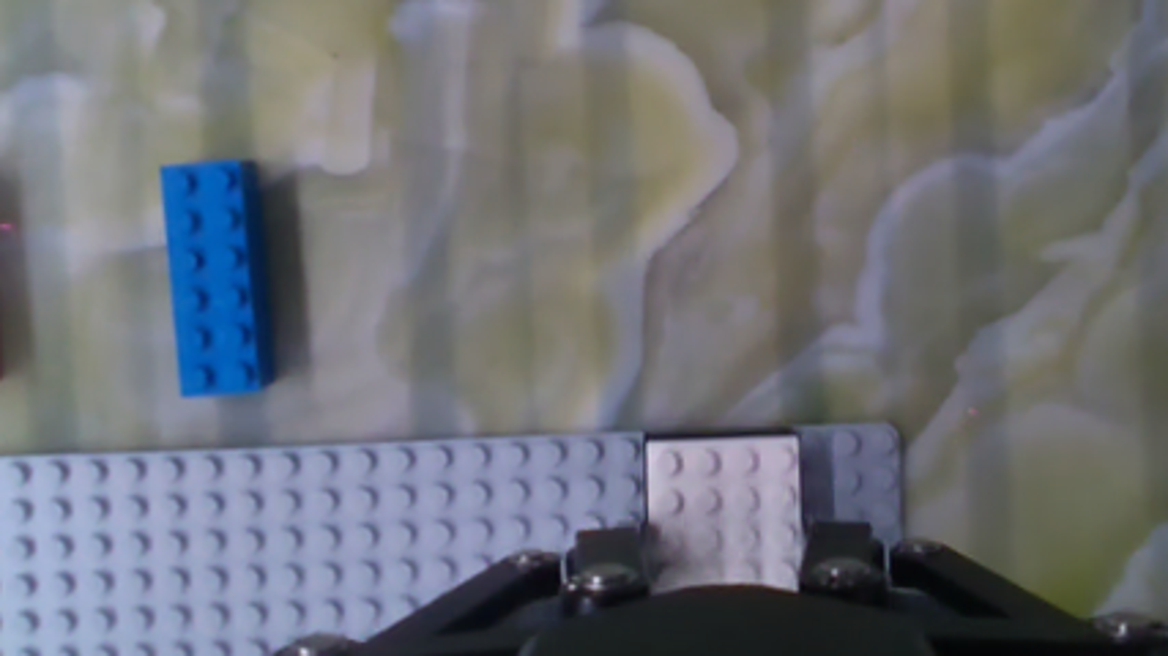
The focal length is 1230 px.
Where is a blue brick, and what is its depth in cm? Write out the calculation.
Pixel: (211, 209)
Edge pixels: (209, 162), (228, 391)
Size in pixels = √((228 - 209)² + (391 - 162)²) = 230 px
Real size ≈ 4.7 cm
Distance from the camera = focal length × real size / size in pixels = 1230 × 4.7 / 230 = 25.1 cm
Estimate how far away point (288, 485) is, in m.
0.262
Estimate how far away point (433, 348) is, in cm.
26.6
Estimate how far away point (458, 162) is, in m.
0.265
